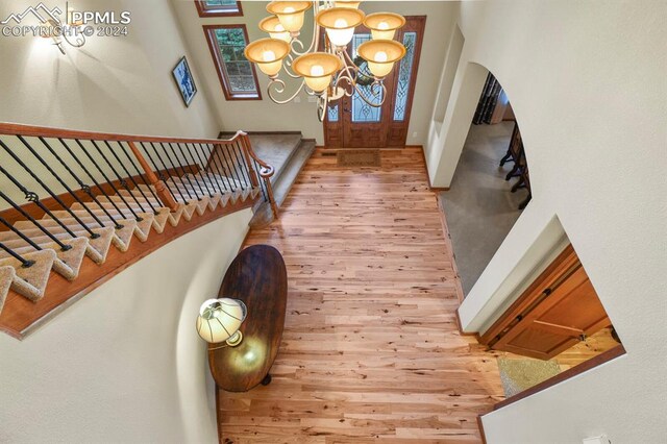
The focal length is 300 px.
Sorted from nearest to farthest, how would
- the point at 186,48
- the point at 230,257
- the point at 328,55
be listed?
the point at 328,55
the point at 230,257
the point at 186,48

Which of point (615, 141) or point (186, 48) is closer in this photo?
point (615, 141)

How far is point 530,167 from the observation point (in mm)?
2186

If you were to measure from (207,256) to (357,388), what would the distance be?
222cm

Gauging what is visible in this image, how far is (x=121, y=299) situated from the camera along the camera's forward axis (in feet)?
6.64

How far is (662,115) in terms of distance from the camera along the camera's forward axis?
119 centimetres

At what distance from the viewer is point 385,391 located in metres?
3.22

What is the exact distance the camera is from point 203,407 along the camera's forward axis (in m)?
2.89

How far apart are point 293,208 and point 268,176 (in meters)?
0.95

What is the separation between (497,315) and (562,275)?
0.97m

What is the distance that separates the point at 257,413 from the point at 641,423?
3039mm

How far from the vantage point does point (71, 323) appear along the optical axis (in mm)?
1632

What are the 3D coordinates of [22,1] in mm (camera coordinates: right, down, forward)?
(-2959, -2097, 2863)

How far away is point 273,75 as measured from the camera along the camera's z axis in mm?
1897

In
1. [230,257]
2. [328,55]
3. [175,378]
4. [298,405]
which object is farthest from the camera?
[230,257]

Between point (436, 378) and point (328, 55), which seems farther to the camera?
point (436, 378)

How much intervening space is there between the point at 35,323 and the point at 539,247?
10.2 feet

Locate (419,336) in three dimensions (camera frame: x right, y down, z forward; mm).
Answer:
(1023, 1358, 3582)

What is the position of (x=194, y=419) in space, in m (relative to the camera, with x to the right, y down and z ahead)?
(-1.23, 1.74, 2.66)

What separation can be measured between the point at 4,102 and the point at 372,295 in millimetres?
4251

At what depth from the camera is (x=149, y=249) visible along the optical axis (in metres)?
2.38

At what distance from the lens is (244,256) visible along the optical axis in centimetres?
368

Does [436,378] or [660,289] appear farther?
[436,378]
